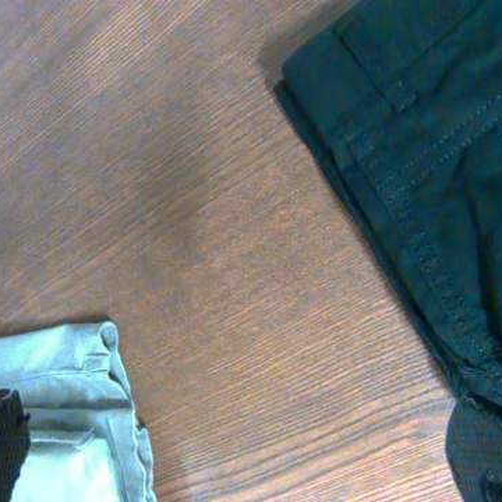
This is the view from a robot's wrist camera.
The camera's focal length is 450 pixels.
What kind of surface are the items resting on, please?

A brown wood-grain surface

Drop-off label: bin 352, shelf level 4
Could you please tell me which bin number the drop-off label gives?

The drop-off label gives bin 352.

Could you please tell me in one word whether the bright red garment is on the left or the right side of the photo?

Neither

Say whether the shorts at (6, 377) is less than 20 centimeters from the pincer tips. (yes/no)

No.

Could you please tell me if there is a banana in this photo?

No, there isn't one.

